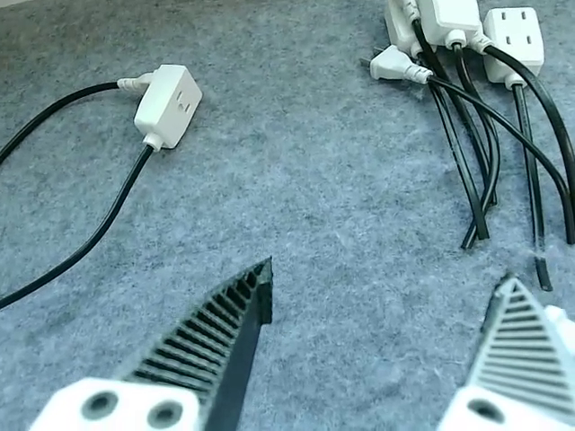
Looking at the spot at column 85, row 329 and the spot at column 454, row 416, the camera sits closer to the spot at column 454, row 416.
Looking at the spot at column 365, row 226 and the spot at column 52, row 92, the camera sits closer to the spot at column 365, row 226.
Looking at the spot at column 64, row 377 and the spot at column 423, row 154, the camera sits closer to the spot at column 64, row 377.
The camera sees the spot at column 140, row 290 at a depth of 10 inches.
